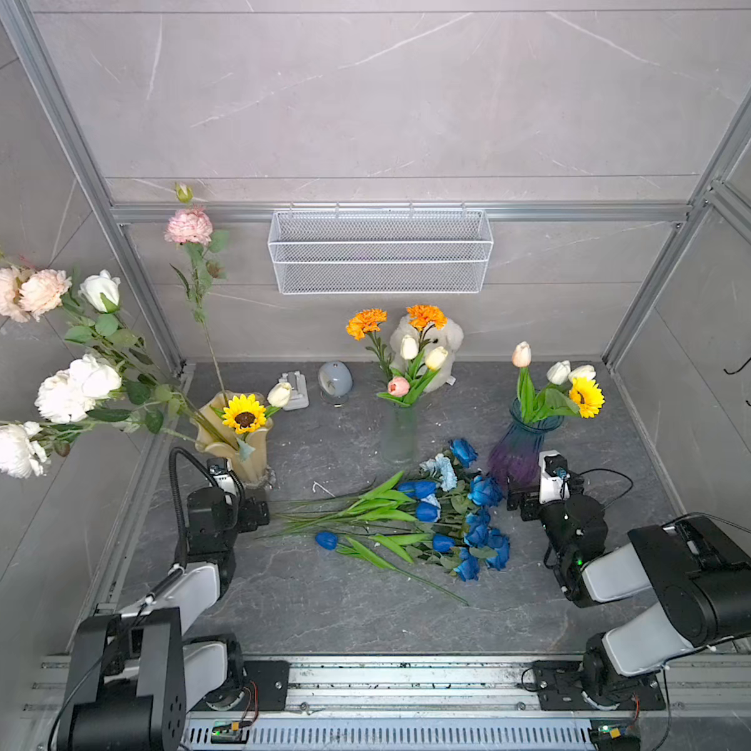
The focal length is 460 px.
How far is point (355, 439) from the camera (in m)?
1.07
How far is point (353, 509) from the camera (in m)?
0.90
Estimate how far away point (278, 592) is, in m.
0.85
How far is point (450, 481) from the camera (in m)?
0.89
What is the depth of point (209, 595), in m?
0.62
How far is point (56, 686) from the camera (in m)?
0.77
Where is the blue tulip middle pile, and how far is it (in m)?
(441, 542), 0.865 m
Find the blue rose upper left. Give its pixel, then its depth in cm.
(375, 549), 90.2 cm
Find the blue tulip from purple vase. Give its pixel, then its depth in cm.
(387, 505), 87.8 cm
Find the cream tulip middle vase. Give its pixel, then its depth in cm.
(408, 348), 83.0 cm
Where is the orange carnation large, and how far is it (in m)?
(421, 316), 0.829 m
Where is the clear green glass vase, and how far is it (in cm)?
(400, 423), 94.2 cm
